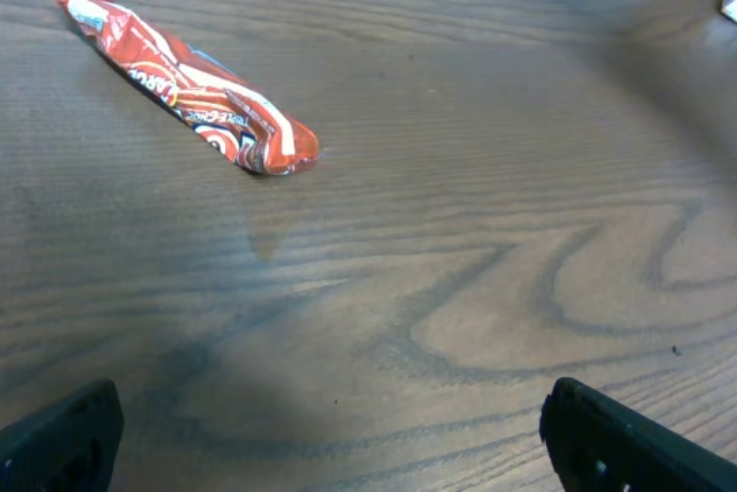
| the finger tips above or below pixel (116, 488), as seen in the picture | above |
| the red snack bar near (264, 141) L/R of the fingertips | left |
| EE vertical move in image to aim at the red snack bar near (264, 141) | up |
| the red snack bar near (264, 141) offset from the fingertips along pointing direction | 14.8cm |
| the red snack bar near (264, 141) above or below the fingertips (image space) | above |
